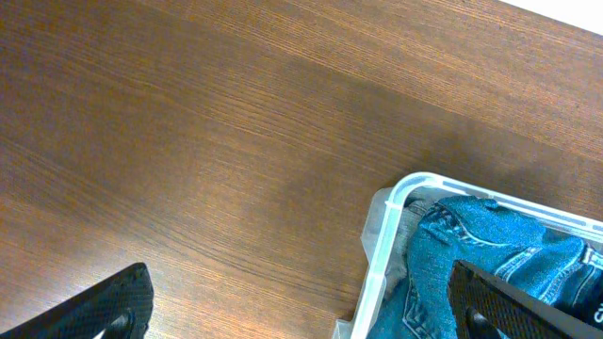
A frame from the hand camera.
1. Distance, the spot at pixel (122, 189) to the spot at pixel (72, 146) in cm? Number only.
8.3
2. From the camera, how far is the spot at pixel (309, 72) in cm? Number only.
37.4
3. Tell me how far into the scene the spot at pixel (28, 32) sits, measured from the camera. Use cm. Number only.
37.4
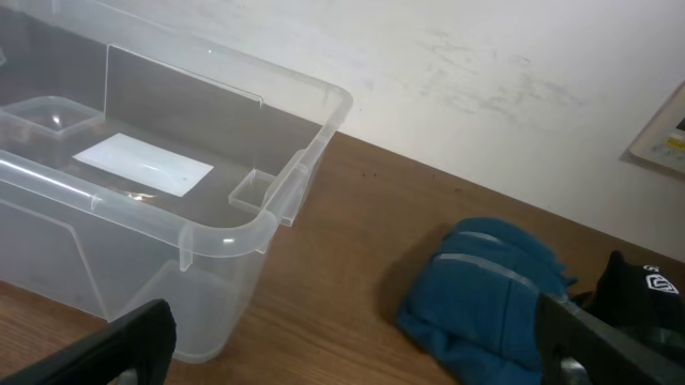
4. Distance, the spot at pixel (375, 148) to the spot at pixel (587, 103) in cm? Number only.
33.5
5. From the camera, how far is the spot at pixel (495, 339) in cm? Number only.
25.8
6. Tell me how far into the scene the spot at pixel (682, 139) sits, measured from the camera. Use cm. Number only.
52.5
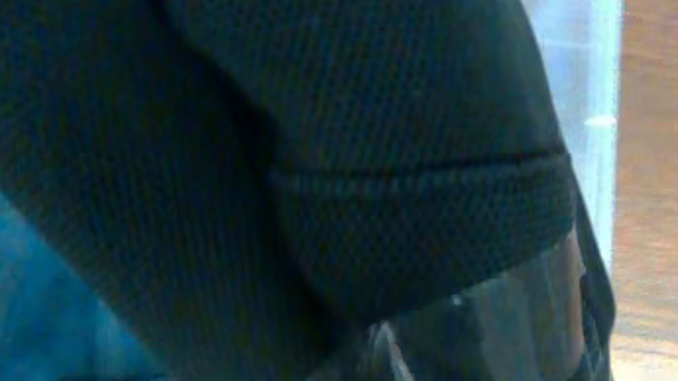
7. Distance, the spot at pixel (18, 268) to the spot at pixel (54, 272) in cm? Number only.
1.3
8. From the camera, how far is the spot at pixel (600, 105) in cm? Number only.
23.7
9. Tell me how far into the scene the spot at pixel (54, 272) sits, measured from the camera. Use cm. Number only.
28.0
